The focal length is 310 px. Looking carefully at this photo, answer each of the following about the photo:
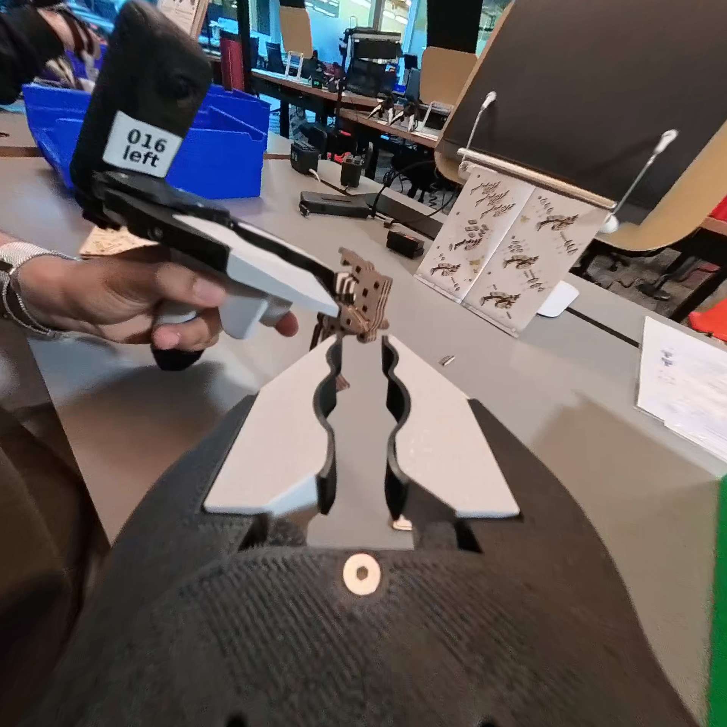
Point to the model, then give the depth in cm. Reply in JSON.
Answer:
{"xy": [364, 293], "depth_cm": 17.1}

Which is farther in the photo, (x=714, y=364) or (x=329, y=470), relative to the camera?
(x=714, y=364)

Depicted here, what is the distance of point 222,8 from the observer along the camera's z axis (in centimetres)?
432.6

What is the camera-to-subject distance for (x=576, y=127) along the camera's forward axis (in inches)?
14.18

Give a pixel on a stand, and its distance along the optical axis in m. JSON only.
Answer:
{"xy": [538, 180], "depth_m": 0.376}

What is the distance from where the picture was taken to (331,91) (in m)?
2.161

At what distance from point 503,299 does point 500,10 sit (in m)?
7.098

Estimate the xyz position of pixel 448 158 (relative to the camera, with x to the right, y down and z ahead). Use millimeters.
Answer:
(127, -305, 454)

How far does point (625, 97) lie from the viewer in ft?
1.105

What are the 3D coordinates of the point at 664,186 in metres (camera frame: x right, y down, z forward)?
(0.318, -0.188, 0.322)

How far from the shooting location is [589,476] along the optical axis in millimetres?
257

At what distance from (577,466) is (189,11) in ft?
4.764

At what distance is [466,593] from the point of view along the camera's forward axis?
0.048 m

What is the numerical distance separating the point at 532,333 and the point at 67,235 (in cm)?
60.3

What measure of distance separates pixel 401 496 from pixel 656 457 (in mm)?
347

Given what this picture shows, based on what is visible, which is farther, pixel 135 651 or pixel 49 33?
pixel 49 33

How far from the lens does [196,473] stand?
0.231 feet

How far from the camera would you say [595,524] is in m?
0.227

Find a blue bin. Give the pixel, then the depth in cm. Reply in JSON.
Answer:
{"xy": [220, 149], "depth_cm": 48.7}

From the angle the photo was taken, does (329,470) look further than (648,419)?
No
